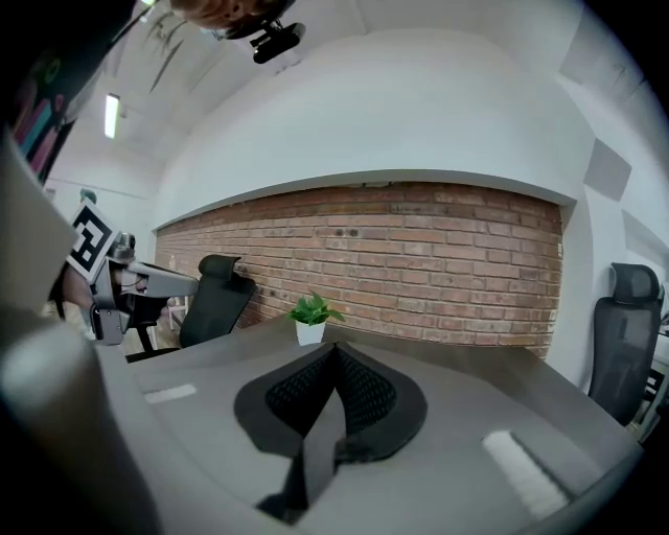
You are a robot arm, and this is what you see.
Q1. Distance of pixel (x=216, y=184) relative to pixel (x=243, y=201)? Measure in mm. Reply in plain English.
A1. Straight-line distance, pixel (x=243, y=201) to pixel (x=216, y=184): 309 mm.

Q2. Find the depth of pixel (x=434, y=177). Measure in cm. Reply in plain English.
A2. The distance between the lens and pixel (x=434, y=177) is 49.7 cm.

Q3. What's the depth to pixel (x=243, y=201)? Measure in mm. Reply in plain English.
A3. The z-distance from the camera to pixel (x=243, y=201) is 943 mm.

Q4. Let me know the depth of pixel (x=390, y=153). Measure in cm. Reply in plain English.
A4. Pixel (x=390, y=153) sits 50.4 cm from the camera.

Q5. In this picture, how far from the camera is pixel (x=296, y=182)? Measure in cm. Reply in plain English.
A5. Pixel (x=296, y=182) lies at roughly 68.0 cm from the camera.

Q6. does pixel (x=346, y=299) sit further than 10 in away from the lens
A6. Yes.

